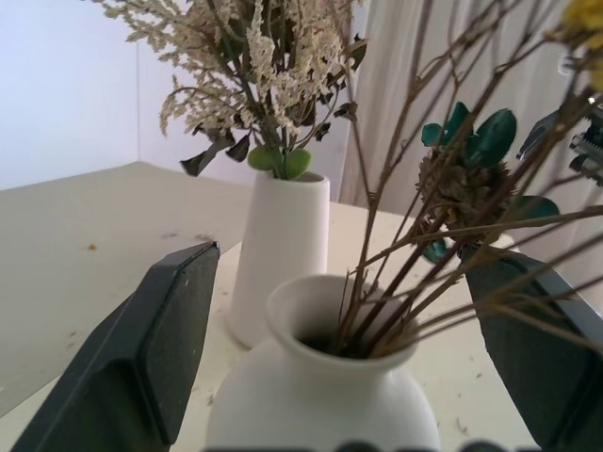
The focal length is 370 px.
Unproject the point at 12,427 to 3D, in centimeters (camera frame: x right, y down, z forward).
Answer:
(-16.7, 11.5, 21.1)

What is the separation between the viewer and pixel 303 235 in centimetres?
27.8

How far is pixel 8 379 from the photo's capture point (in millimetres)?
242

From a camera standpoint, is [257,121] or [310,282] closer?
[310,282]

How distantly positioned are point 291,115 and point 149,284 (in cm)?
17.8

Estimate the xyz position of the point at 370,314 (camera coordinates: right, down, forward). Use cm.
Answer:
(2.3, 2.9, 12.4)

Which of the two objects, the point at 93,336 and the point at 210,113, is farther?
the point at 210,113

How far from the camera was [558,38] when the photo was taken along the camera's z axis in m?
0.09

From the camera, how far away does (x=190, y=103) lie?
209 mm

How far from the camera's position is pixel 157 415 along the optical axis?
0.215 feet

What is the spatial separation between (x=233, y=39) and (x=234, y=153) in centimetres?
7.3

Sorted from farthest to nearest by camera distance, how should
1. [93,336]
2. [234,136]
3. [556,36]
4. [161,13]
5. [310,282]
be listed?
1. [234,136]
2. [161,13]
3. [310,282]
4. [556,36]
5. [93,336]

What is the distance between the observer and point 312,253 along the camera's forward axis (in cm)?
28.8

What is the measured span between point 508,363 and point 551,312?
0.02m

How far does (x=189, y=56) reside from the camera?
197mm

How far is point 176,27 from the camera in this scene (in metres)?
0.19

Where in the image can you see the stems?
(415, 291)
